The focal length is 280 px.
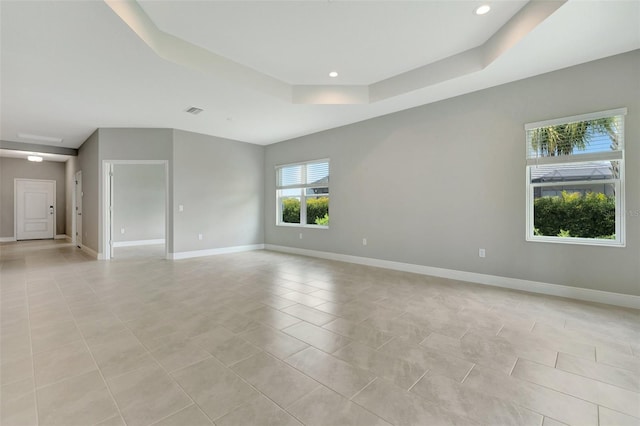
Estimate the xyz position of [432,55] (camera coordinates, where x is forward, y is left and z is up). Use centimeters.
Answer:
(362, -144, 202)

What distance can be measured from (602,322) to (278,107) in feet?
16.1

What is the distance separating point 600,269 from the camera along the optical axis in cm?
329

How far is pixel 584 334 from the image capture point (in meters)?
2.52

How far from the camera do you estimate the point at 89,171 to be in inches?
267

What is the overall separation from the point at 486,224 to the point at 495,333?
6.42 ft

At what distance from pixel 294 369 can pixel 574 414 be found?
165cm

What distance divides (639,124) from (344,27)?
11.2 feet

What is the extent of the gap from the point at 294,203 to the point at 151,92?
384cm

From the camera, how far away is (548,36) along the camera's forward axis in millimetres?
2826

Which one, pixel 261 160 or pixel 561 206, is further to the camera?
pixel 261 160

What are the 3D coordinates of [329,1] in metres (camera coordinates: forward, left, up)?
(2.65, -0.09, 1.99)

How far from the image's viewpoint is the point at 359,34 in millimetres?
3164

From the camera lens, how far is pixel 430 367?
202 centimetres

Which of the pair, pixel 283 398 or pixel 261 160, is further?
pixel 261 160

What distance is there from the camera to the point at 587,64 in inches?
132

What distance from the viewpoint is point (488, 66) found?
11.1ft

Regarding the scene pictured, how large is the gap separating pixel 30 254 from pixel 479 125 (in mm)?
9832

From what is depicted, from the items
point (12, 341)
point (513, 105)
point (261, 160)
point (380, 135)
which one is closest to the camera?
point (12, 341)

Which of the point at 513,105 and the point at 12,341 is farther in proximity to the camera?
the point at 513,105

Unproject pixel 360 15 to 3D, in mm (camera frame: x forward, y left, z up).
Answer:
(2859, -410, 2001)

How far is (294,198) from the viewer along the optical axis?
7.16m

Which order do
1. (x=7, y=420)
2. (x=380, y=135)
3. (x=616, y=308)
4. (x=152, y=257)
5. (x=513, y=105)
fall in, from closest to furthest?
(x=7, y=420) → (x=616, y=308) → (x=513, y=105) → (x=380, y=135) → (x=152, y=257)
